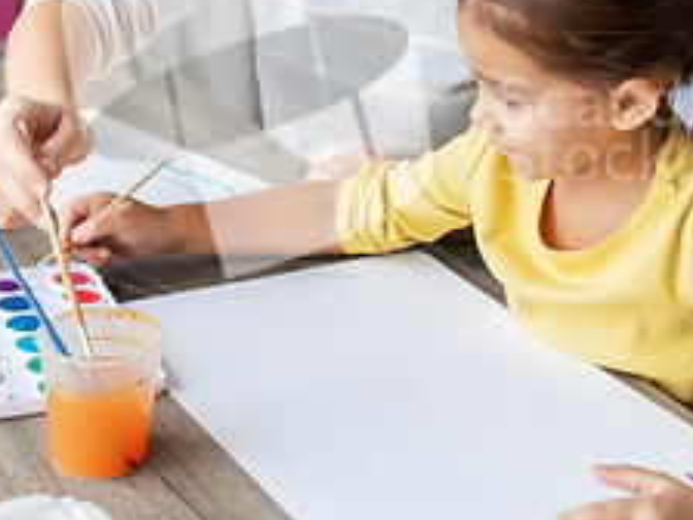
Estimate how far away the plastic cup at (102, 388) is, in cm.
72.7
